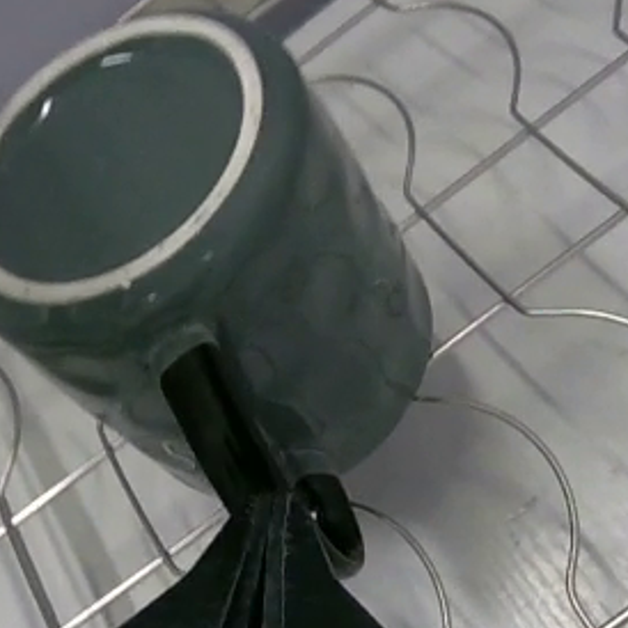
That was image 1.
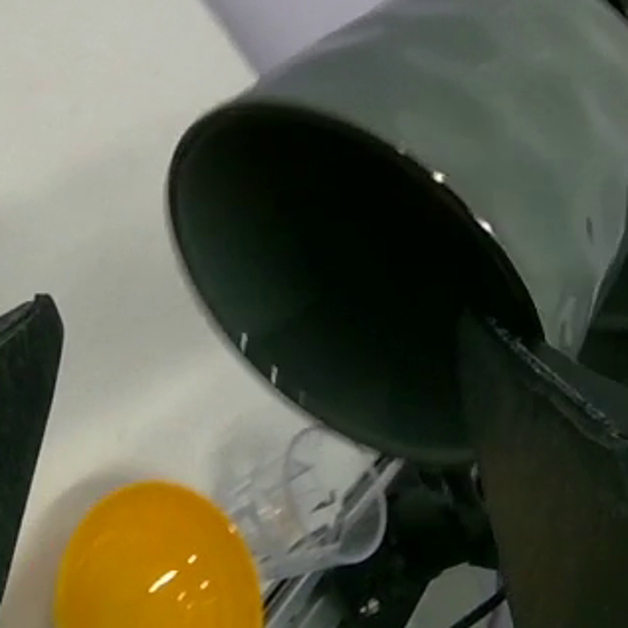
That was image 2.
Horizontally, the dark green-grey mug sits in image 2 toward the right.
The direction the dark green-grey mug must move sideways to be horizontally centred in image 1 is right.
